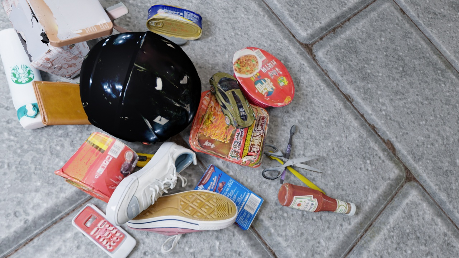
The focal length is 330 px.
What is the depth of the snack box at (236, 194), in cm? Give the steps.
Endpoints: (201, 178), (255, 216)
Physical span ≈ 15.8 cm
Span in pixels = √((255 - 201)² + (216 - 178)²) = 66 px
Distance from the camera = focal length × physical span / span in pixels = 330 × 15.8 / 66 = 79.0 cm
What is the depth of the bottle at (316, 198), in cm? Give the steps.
Endpoints: (278, 193), (356, 209)
Physical span ≈ 20.2 cm
Span in pixels = √((356 - 278)² + (209 - 193)²) = 80 px
Distance from the camera = focal length × physical span / span in pixels = 330 × 20.2 / 80 = 83.3 cm
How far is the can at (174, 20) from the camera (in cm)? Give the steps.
Endpoints: (147, 16), (202, 27)
Physical span ≈ 14.8 cm
Span in pixels = √((202 - 147)² + (27 - 16)²) = 56 px
Distance from the camera = focal length × physical span / span in pixels = 330 × 14.8 / 56 = 87.2 cm
